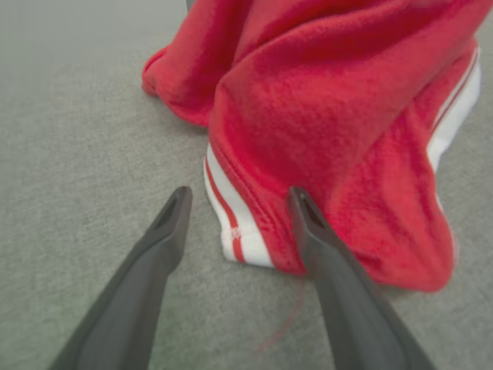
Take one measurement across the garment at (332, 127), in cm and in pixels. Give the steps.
True size ≈ 14.1 cm
Endpoints: (168, 106), (450, 143)
Size in pixels = √((450 - 168)² + (143 - 106)²) = 284 px
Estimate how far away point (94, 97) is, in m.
0.169
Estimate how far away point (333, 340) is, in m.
0.062
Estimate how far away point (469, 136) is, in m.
0.147
